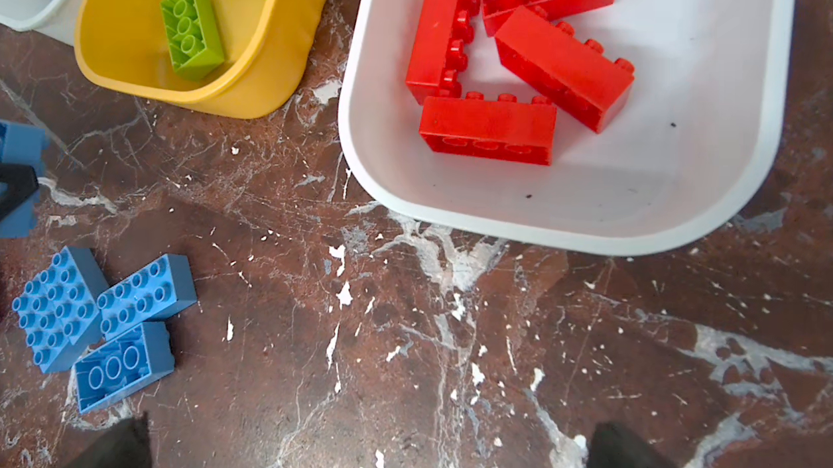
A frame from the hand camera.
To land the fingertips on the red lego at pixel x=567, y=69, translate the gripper 9.7 cm to the right, 3.9 cm up and 14.4 cm forward.
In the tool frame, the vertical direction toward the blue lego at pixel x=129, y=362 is down.
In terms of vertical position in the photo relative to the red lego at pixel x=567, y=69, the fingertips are further down.
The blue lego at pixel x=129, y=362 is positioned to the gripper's left.
